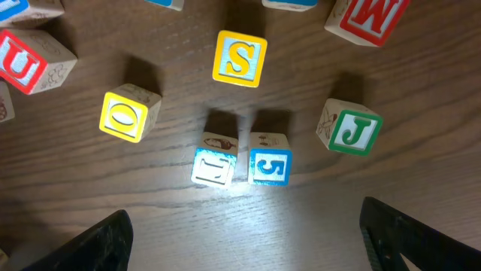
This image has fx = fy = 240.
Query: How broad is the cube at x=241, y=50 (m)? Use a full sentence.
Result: The real-world width of the cube at x=241, y=50 is close to 0.029 meters.
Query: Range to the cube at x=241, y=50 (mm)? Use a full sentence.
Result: Relative to the camera, the cube at x=241, y=50 sits at a depth of 147 millimeters.
